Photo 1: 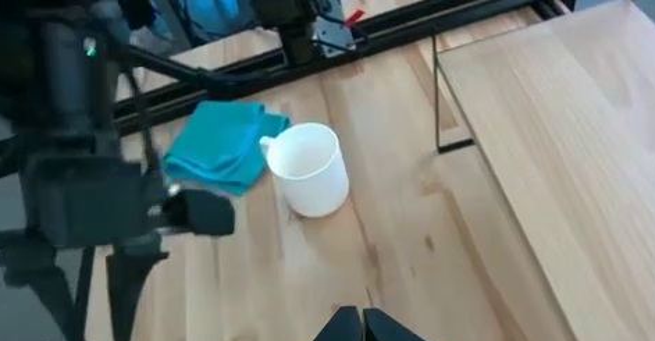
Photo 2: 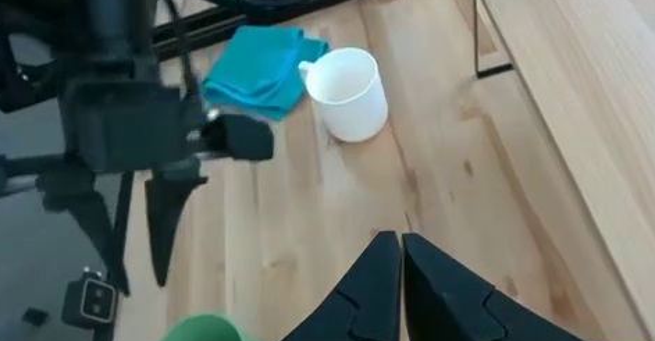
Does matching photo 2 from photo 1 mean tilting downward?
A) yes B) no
A)
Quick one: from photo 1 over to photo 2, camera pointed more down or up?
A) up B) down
B)
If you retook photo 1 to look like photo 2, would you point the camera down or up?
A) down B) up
A)
